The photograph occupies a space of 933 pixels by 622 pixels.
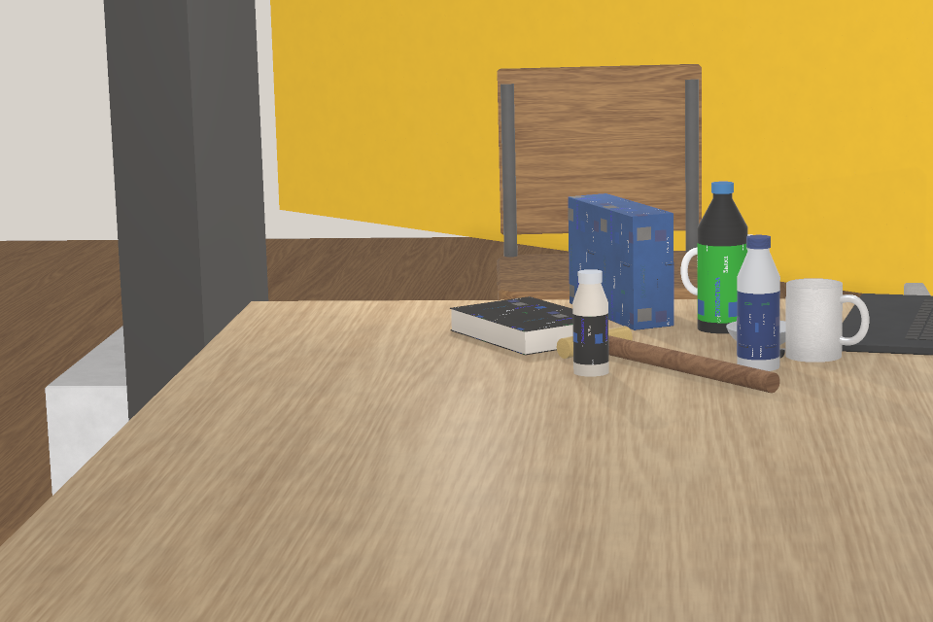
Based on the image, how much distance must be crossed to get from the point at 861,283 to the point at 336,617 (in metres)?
4.62

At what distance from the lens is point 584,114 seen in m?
4.25

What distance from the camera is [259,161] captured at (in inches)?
168.68

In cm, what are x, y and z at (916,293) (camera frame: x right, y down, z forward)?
(91.3, -3.6, 417.2)

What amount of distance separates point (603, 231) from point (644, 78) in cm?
140.3

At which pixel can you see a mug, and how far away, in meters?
(818, 320), 2.607 meters

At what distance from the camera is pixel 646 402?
243.4 cm

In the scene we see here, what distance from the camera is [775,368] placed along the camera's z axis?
8.467 feet

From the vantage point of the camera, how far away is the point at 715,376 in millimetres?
2519

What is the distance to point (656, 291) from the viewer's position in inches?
111.54

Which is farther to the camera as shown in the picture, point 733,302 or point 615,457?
point 733,302

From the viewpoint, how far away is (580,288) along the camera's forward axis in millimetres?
2563

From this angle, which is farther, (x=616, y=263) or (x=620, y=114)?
(x=620, y=114)

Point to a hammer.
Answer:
[679,362]

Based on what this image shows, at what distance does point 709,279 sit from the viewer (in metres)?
2.79

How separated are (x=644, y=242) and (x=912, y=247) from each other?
11.060ft

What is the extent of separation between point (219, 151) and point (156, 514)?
6.383 feet

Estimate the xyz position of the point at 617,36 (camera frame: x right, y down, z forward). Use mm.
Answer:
(492, -893, 6694)

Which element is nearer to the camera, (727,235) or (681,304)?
(727,235)
